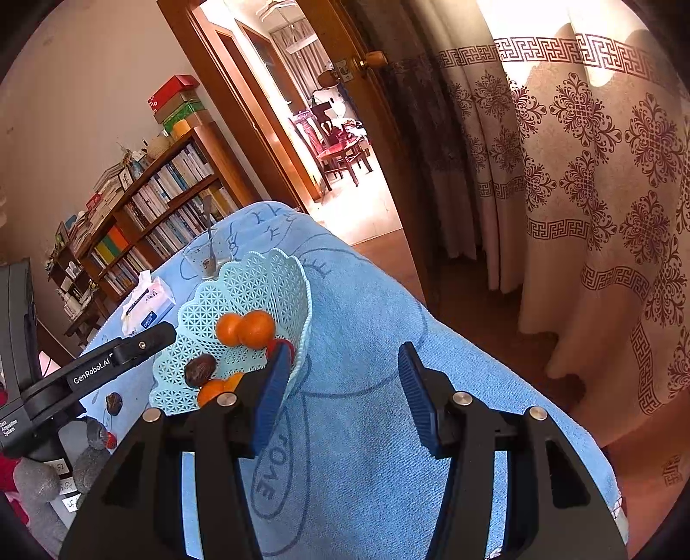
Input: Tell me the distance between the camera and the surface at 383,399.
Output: About 0.163 m.
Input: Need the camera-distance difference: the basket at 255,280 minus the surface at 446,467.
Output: About 0.176 m.
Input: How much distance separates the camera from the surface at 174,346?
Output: About 0.267 m.
